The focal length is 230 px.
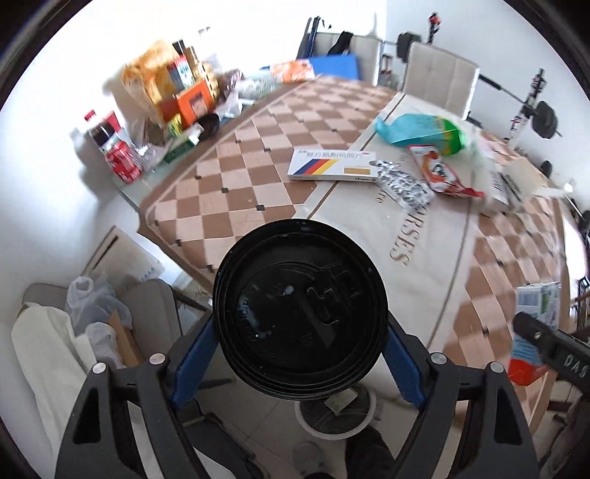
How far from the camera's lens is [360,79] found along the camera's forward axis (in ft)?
2.748

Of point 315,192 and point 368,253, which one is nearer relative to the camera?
point 368,253

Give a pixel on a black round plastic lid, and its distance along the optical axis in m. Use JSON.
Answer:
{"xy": [300, 309], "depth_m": 0.112}

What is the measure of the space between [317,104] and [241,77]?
28.4 centimetres

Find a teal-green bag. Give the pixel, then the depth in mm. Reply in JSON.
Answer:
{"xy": [424, 132], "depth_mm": 346}

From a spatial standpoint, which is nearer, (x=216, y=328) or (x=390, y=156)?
(x=216, y=328)

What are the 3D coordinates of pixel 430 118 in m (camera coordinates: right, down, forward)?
(0.281, -0.276, 0.352)

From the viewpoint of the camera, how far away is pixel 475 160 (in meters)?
0.347

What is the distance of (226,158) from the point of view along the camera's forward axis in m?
0.400

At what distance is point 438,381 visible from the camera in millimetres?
61

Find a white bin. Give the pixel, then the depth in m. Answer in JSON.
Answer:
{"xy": [334, 414], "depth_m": 0.655}

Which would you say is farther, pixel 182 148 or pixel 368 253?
pixel 182 148

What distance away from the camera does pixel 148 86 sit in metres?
0.355

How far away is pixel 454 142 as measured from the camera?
0.326 m

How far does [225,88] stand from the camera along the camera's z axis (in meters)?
0.515

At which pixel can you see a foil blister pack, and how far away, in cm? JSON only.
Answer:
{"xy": [403, 184], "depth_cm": 32.7}

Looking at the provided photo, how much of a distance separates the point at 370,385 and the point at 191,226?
1.108 feet

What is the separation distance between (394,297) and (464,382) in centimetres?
20.0

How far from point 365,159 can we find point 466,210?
195mm

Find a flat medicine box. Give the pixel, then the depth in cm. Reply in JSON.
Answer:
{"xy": [332, 165], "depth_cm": 34.9}

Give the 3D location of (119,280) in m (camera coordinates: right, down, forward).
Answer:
(-0.643, 0.112, 0.628)

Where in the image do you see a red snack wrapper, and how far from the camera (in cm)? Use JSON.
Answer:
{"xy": [442, 172], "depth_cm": 32.4}

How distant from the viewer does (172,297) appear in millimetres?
603
